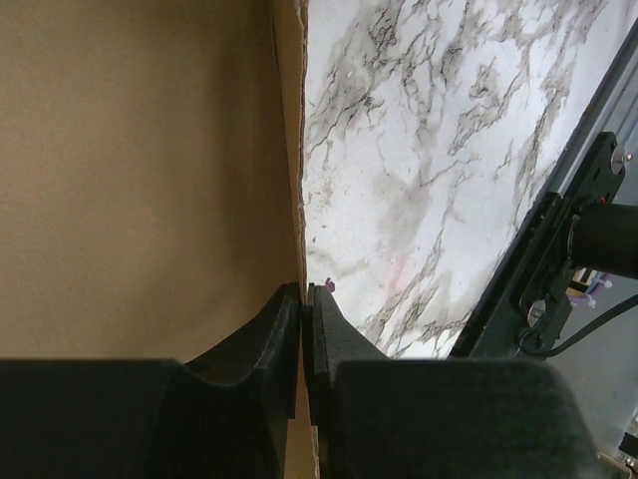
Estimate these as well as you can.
**Question:** Let me know the depth of point <91, 231>. I need it in mm.
**Answer:** Close to 144 millimetres.

**Question:** What's the depth of point <92, 318> in this frame (mm)?
**Answer:** About 150 millimetres from the camera.

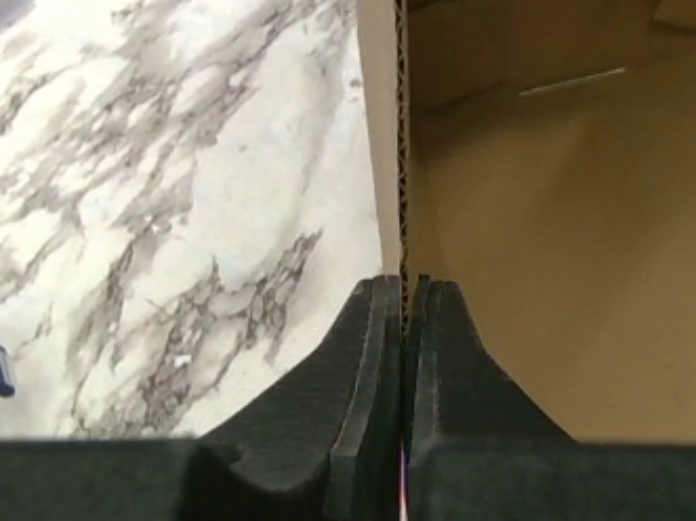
**Question:** Let me know the depth of point <337, 278>. I need it in mm.
**Answer:** Close to 414 millimetres.

**Question:** What's the depth of point <558, 356> in this frame (mm)?
**Answer:** About 316 millimetres from the camera.

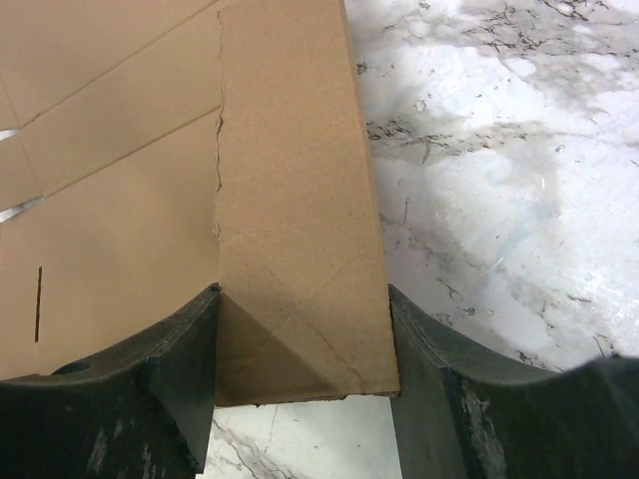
**Question:** Let me know the depth of point <230, 185>. I need it in mm.
**Answer:** Close to 152 millimetres.

**Question:** What's the depth of point <418, 133> in this frame (mm)?
**Answer:** About 194 millimetres from the camera.

